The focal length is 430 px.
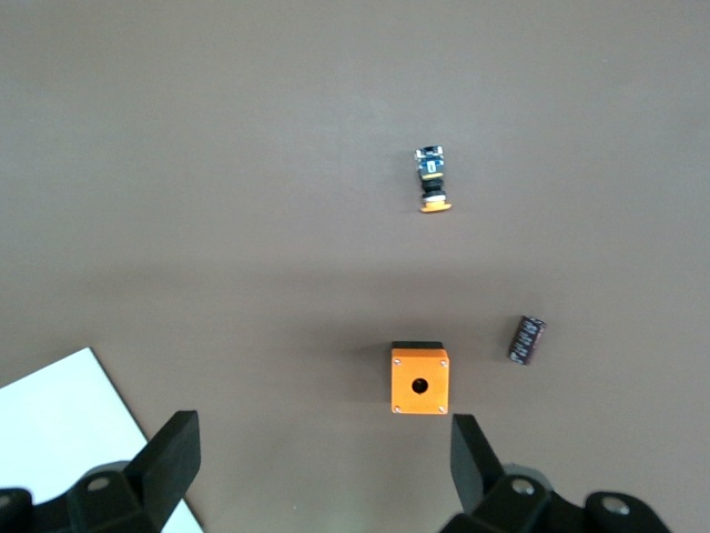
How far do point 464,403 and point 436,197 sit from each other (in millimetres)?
300

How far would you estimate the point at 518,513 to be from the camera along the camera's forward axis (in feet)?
0.31

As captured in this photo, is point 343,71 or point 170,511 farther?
point 343,71

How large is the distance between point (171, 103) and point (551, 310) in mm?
588

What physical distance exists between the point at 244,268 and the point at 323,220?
13.2 centimetres

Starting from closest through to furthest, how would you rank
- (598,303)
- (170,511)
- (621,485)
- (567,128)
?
1. (170,511)
2. (567,128)
3. (598,303)
4. (621,485)

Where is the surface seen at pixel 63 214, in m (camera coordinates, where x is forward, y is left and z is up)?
(0.612, 0.423, 0.077)

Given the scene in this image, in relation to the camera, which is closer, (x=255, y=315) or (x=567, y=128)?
(x=567, y=128)

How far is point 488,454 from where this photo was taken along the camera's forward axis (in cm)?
11.9

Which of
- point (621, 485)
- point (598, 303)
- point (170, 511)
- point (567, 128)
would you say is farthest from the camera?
point (621, 485)

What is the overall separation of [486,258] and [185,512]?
0.61 meters

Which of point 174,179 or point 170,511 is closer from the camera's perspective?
point 170,511

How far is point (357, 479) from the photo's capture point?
2.140ft

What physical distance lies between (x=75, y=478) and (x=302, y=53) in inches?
23.78

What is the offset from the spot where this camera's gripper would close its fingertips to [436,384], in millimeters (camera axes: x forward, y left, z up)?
(393, -113, -91)

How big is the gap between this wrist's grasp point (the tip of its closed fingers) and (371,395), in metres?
0.48

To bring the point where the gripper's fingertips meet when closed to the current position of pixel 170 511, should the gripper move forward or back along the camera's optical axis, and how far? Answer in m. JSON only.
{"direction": "back", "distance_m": 0.038}

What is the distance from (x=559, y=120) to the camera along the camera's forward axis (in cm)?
54.5

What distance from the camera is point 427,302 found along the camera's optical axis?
59.8cm

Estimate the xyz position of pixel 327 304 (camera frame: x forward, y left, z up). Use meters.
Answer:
(0.608, 0.042, -0.052)

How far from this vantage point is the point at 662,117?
1.758 feet

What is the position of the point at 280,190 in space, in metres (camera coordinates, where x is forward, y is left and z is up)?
(0.585, 0.106, 0.106)

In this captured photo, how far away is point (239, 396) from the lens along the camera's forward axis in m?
0.64

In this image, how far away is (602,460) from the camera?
62.0cm

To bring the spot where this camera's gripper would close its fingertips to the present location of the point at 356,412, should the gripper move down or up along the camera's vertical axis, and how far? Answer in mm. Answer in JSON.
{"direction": "down", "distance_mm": 153}

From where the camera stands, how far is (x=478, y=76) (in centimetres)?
54.3

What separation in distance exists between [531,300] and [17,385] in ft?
2.17
